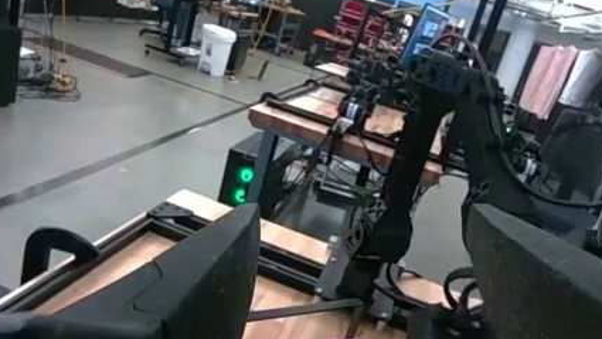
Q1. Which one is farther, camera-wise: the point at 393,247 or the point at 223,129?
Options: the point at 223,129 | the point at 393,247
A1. the point at 223,129

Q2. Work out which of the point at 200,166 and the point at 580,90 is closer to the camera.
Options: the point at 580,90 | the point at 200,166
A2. the point at 200,166

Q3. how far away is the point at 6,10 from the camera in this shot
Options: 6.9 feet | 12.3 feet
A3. 12.3 feet

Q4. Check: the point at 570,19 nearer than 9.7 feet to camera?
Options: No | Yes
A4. No

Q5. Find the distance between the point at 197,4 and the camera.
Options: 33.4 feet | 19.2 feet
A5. 19.2 feet

